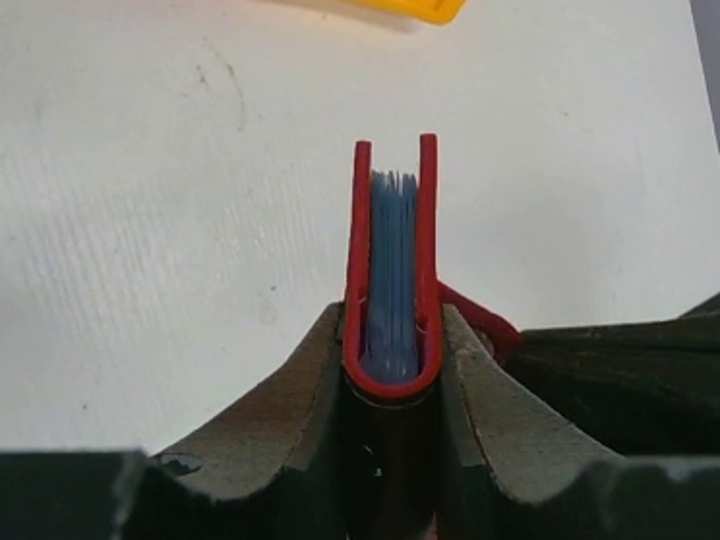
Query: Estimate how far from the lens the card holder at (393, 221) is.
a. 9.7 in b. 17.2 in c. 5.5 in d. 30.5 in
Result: c
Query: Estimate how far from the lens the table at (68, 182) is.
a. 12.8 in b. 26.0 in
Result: a
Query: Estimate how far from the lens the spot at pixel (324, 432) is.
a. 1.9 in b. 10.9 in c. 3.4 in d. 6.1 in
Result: c
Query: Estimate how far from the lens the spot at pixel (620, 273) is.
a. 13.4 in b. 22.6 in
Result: b
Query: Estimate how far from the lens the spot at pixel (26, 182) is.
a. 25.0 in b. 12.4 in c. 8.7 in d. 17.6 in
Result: b
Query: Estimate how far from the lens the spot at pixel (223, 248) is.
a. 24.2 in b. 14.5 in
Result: b
